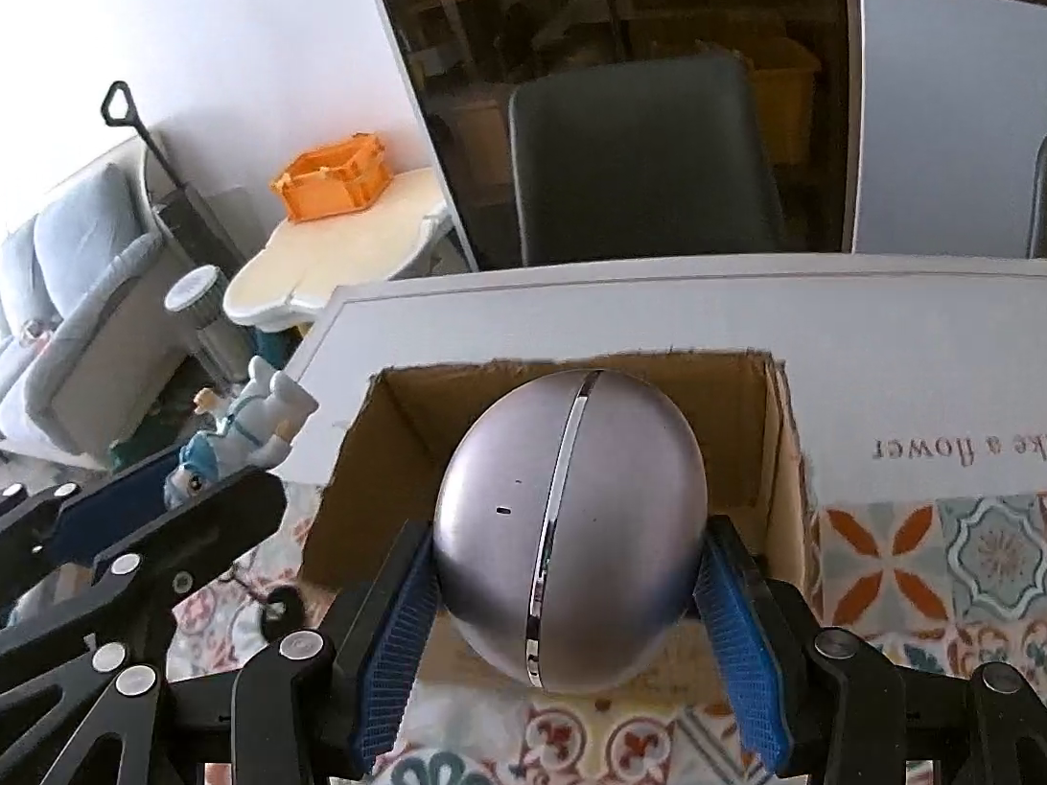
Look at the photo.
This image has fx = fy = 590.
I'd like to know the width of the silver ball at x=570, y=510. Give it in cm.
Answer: 5.0
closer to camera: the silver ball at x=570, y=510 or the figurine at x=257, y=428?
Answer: silver ball
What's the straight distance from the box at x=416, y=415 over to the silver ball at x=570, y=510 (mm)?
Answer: 287
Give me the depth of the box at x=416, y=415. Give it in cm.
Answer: 36.8
